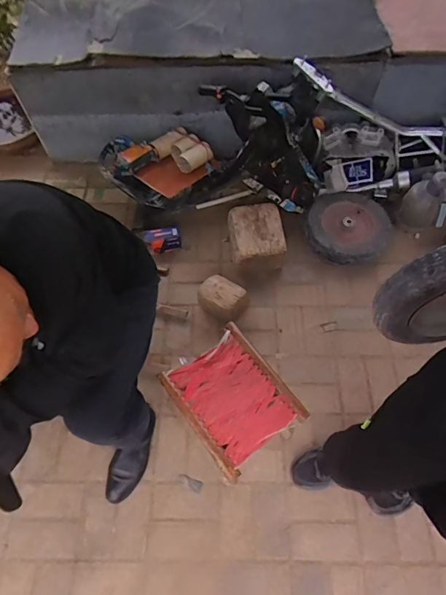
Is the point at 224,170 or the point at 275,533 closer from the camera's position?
the point at 275,533

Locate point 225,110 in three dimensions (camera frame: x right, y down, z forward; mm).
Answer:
(9, -683, 1489)

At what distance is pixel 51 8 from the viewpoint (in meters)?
1.497

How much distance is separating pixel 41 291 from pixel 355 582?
1.091 m

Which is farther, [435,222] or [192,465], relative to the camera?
[435,222]

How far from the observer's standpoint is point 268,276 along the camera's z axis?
1.465 m

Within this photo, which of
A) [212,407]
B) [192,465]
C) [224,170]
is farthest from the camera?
[224,170]

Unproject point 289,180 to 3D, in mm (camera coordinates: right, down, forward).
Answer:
(254, -446, 1552)

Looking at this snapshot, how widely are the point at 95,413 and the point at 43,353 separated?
0.505ft

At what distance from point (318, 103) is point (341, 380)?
3.062ft

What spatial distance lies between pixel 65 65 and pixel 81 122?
230 millimetres

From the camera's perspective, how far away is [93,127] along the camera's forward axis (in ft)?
5.246

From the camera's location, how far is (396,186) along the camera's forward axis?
5.128 feet

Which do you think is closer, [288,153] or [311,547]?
[311,547]

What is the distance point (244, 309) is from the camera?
1413mm

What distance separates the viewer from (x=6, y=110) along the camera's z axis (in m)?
2.055

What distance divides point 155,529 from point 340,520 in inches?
20.46

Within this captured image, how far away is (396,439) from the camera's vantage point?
62.9cm

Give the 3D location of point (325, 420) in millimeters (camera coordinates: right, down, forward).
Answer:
(319, 382, 1269)

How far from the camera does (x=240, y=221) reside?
144.9cm

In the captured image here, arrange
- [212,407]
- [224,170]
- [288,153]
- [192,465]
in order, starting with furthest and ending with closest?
[224,170]
[288,153]
[192,465]
[212,407]

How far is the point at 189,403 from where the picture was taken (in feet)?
3.417

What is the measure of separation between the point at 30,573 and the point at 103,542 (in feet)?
0.640
